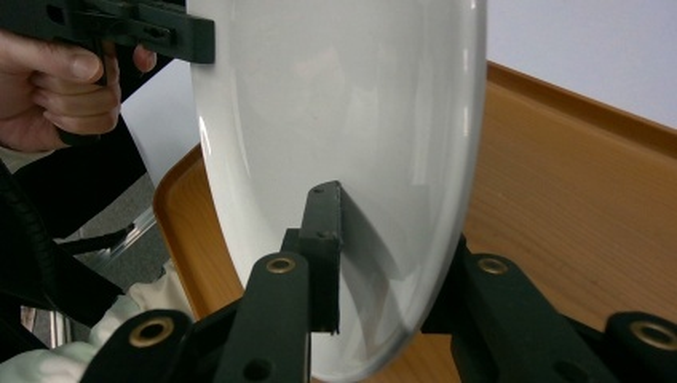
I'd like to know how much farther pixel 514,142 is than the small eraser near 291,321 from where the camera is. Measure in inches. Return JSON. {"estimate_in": null}
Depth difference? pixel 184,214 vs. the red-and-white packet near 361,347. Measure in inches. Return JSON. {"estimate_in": null}
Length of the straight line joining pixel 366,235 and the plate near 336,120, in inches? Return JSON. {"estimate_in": 1.5}
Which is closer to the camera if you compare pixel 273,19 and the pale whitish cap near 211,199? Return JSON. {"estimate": null}
